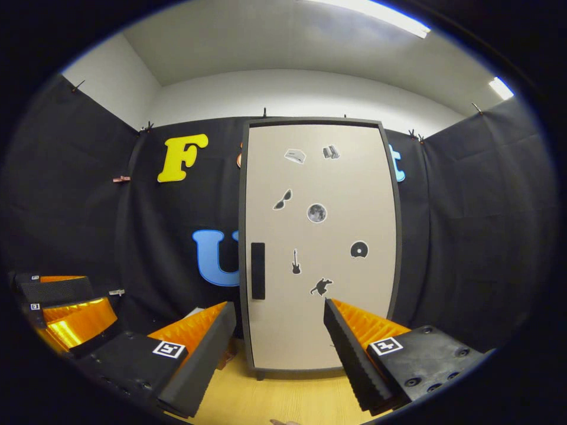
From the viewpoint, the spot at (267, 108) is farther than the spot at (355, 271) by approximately 71.0 cm.
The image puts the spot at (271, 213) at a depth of 44.2 cm.
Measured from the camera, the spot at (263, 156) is 46.7 cm away.
